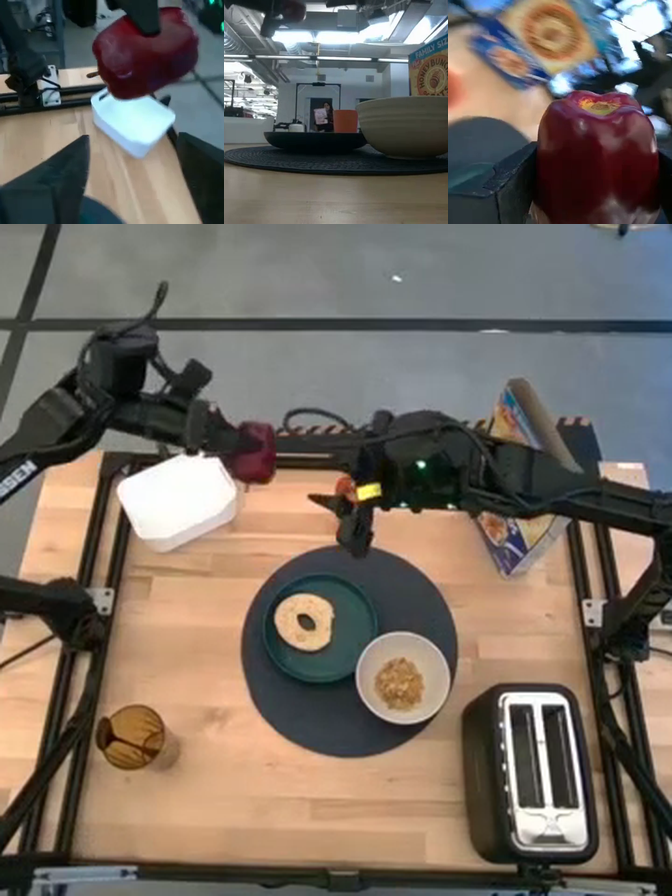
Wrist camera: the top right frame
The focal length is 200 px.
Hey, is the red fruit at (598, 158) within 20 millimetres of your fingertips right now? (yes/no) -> no
